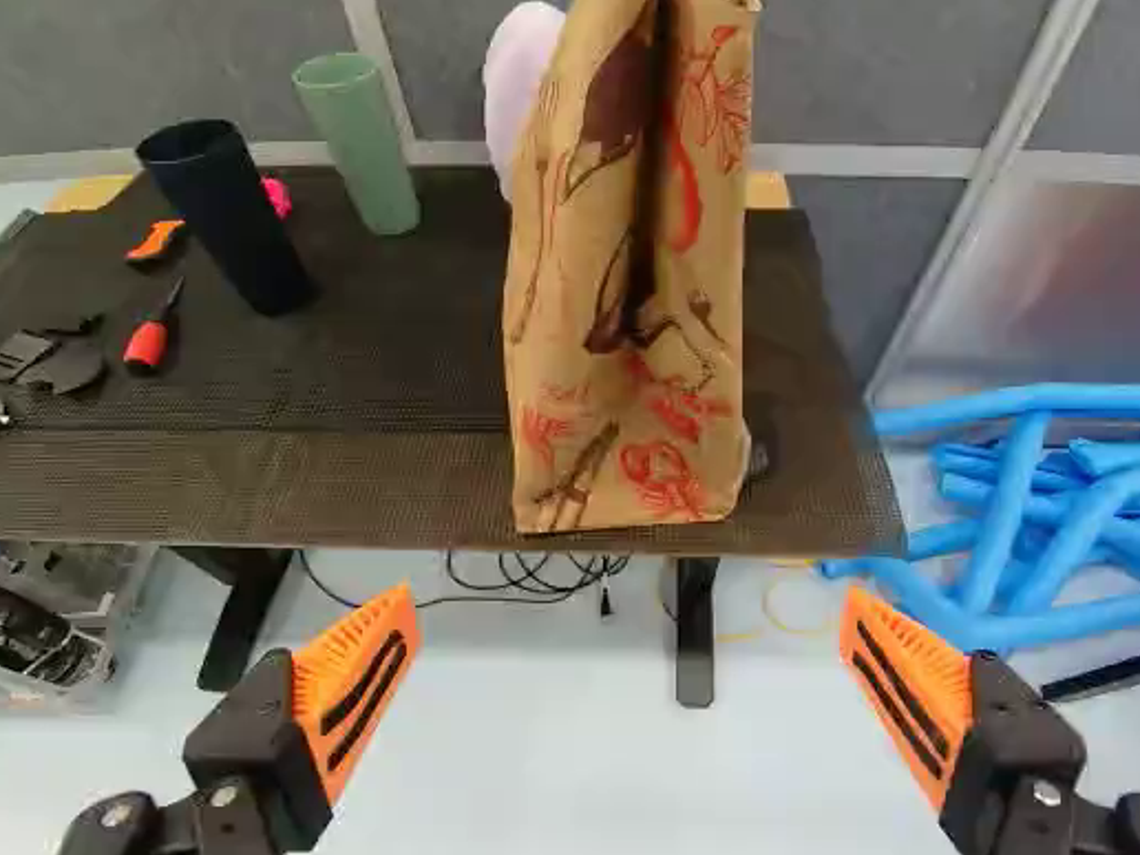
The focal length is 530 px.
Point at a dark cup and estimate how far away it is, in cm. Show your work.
Position in the image: (230, 219)
Opposite edges: (196, 238), (268, 195)
Size in the image = sqrt((268 - 196)^2 + (238 - 195)^2) = 84 px
Physical size: about 8.0 cm
Distance from the camera = focal length * physical size / size in the image = 530 * 8.0 / 84 = 50.5 cm
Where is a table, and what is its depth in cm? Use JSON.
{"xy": [193, 458], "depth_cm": 47.0}
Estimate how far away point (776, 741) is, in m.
0.927
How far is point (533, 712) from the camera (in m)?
0.961
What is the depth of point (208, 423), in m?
0.494
